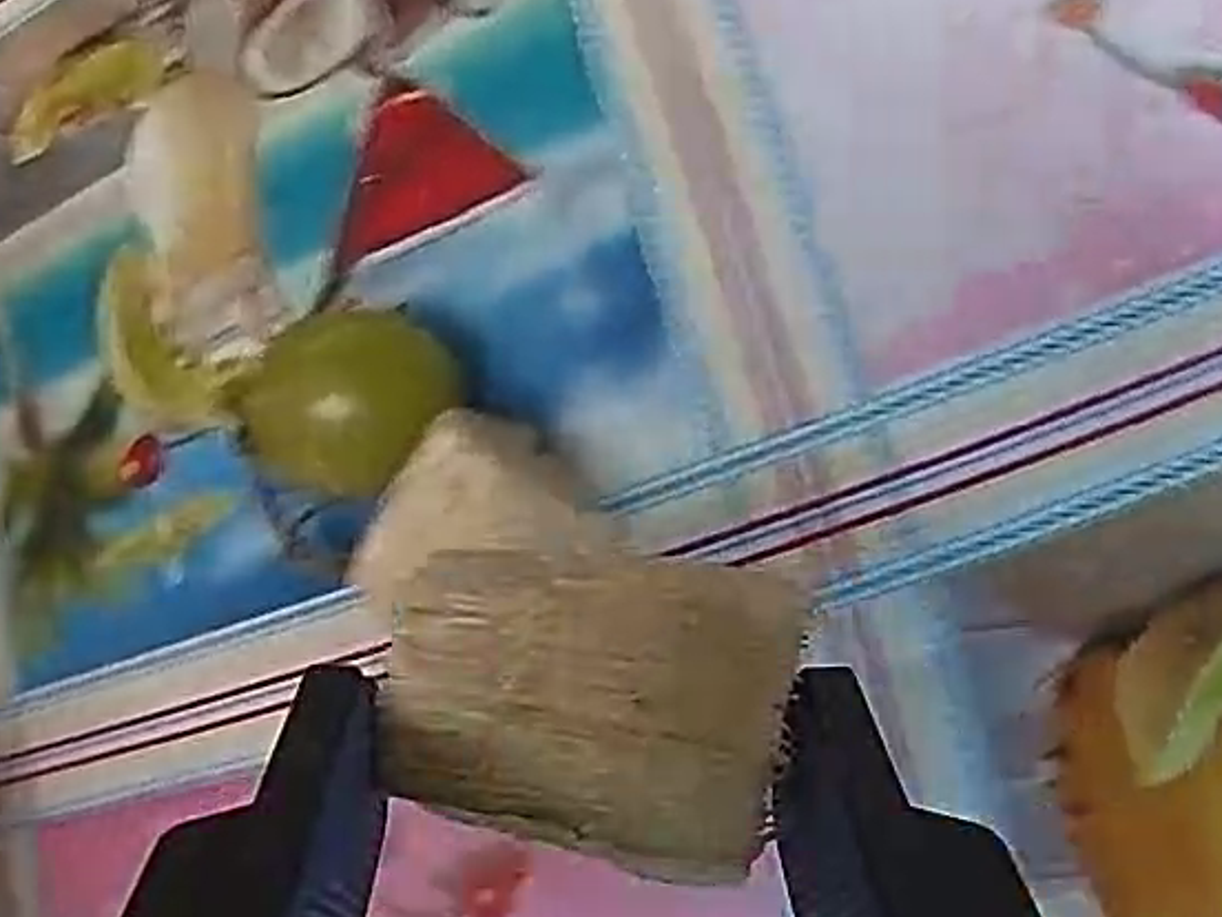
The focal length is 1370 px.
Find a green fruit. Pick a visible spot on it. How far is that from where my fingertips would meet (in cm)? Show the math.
Where the fingertips would meet: at (581, 731), depth ≈ 12.9 cm
Green fruit: at (342, 395), depth ≈ 17.2 cm
Ahead = object depth - fingertip depth = 17.2 - 12.9 = 4.3 cm
Right of the fingertips ≈ -3.0 cm
Down from the fingertips ≈ -3.1 cm
Total distance = √(ahead² + right² + down²) = √(4.3² + (-3.0)² + (-3.1)²) = 6.1 cm
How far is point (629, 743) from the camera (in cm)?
11.2
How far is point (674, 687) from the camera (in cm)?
11.3
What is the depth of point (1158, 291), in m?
0.154
